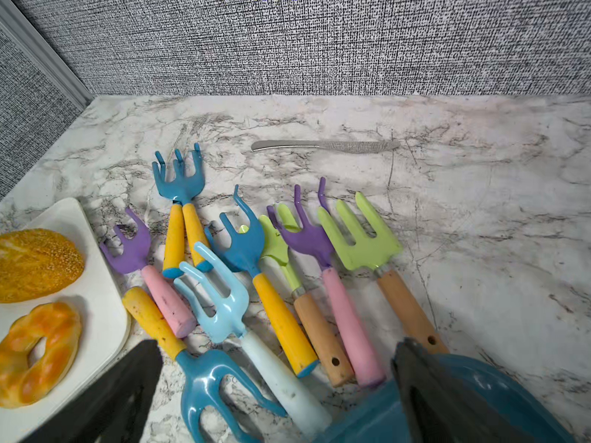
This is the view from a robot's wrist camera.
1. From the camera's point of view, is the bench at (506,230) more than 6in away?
yes
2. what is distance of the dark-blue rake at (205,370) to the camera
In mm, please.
252
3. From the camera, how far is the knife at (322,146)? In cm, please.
39.1
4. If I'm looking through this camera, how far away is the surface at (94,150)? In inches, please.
19.7
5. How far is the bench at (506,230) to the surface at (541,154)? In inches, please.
4.7
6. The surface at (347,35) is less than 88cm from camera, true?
yes
